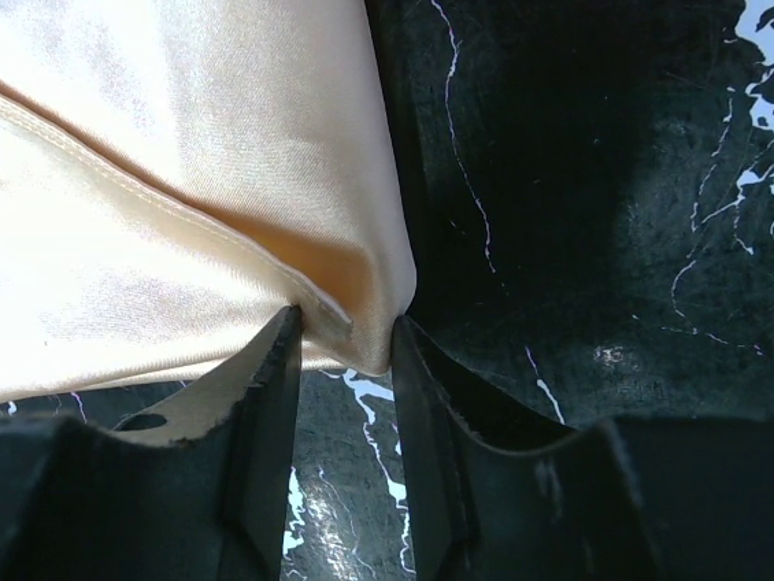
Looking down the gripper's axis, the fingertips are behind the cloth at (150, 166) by 3.4 centimeters.
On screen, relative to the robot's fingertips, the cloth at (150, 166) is higher.
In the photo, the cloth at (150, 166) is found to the left of the gripper.
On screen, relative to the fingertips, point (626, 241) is higher.
